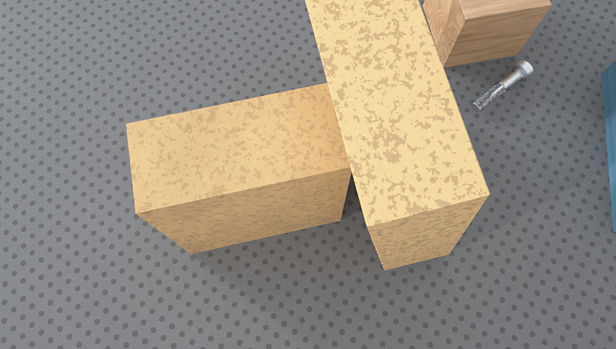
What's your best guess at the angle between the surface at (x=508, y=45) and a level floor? about 90°
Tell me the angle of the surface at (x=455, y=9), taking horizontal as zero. about 90°
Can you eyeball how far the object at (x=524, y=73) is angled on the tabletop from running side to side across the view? about 38°
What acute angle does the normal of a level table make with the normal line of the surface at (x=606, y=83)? about 90°
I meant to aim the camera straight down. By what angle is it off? about 19°
